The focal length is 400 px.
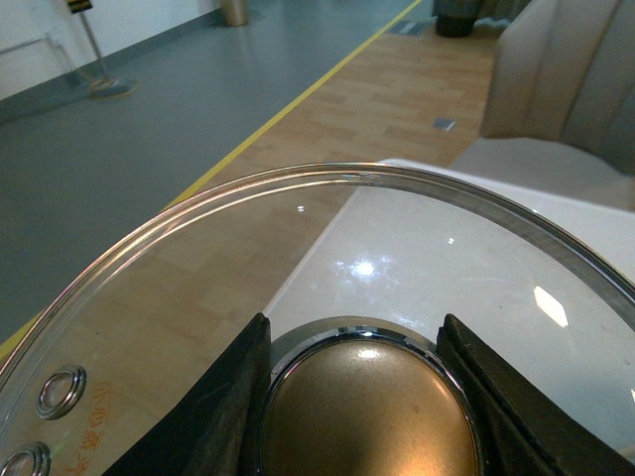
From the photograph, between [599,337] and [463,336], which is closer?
[463,336]

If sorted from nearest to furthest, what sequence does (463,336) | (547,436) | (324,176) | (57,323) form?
1. (547,436)
2. (463,336)
3. (57,323)
4. (324,176)

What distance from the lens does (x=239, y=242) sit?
0.18 m

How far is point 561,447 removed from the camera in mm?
60

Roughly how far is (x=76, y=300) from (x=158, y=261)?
3.3 centimetres

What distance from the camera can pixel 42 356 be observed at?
0.14 meters

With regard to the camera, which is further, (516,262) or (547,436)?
(516,262)

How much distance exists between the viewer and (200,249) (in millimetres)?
174

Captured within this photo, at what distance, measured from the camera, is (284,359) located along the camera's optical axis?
0.262ft

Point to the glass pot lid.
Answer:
(299, 198)

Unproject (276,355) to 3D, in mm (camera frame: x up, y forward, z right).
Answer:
(-23, 81, -8)

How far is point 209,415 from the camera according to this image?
65 millimetres

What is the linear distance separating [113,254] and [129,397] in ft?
0.18

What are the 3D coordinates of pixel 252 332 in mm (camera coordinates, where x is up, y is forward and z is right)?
(-19, 86, -14)

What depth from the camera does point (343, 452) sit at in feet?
0.24

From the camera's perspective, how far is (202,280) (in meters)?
0.17

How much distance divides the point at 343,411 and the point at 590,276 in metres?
0.13
